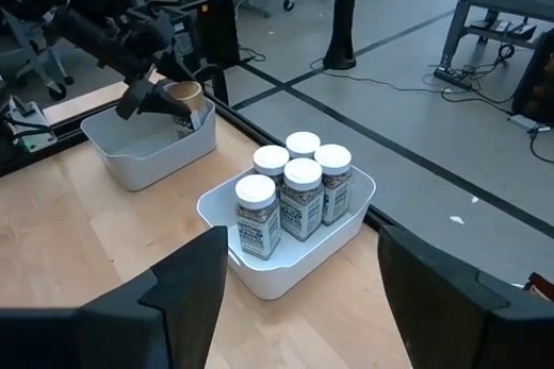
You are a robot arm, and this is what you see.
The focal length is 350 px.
Looking at the picture, what's the actual width of the white-capped jar @ column 258, row 214? [cm]
5.1
How far does the camera sit from the white tray @ column 270, row 277? [cm]
36.1
